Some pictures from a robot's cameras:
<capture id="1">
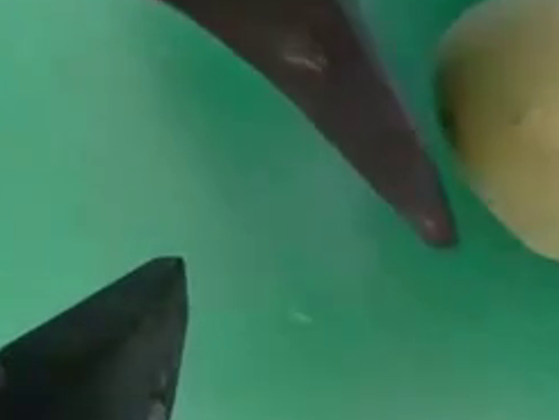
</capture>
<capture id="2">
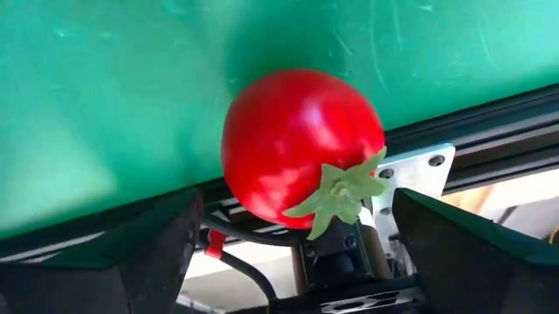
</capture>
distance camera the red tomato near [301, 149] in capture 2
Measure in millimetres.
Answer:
100
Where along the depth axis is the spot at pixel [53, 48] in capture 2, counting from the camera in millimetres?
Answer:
121
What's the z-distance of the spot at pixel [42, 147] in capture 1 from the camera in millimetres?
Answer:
170
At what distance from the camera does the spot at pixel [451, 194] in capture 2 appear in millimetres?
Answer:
227
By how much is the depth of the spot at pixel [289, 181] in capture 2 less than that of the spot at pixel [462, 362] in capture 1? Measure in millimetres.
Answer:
43
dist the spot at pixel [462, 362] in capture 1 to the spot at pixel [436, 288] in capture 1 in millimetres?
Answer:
15
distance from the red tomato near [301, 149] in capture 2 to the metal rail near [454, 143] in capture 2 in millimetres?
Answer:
135
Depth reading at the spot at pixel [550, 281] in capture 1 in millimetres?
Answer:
143
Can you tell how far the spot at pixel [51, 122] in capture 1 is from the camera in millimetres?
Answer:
170
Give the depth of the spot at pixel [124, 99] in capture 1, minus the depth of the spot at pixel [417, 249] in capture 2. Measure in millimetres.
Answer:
74
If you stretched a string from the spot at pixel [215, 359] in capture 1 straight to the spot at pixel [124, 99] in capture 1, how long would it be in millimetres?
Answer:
60
